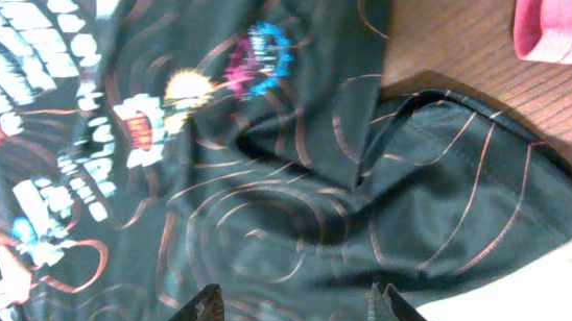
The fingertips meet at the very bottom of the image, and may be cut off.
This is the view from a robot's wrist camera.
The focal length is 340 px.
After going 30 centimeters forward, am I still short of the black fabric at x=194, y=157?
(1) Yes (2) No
(2) No
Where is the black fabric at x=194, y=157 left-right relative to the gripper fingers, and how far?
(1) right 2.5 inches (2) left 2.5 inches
(2) left 2.5 inches
